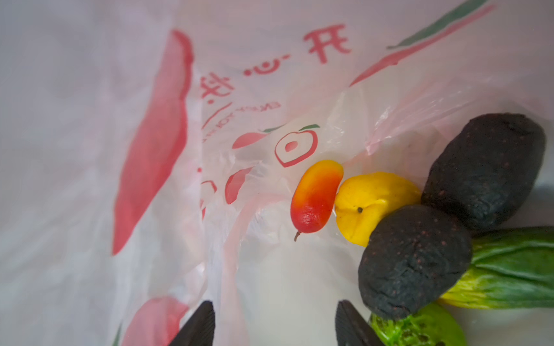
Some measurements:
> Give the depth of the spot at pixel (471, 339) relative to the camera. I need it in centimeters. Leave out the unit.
16.9
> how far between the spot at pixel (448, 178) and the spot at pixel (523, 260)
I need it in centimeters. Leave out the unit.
6.0
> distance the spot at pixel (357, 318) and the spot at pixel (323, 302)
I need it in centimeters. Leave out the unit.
25.3
